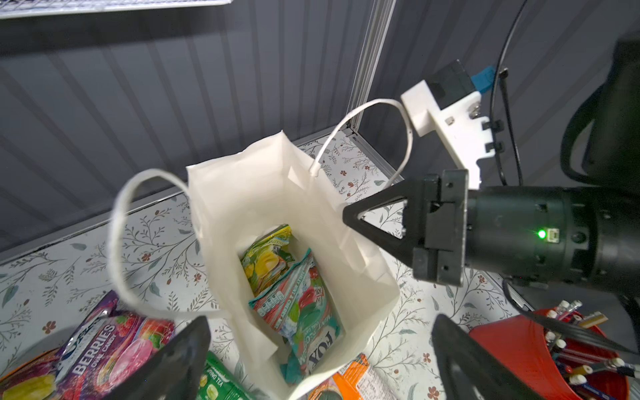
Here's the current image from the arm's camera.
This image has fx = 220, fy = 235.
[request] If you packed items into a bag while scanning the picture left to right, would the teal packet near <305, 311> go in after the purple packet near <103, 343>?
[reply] Yes.
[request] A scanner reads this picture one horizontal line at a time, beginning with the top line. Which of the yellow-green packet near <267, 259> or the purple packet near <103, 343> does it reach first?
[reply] The yellow-green packet.
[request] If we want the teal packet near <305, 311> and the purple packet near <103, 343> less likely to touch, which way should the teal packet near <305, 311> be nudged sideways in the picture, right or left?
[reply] Right.
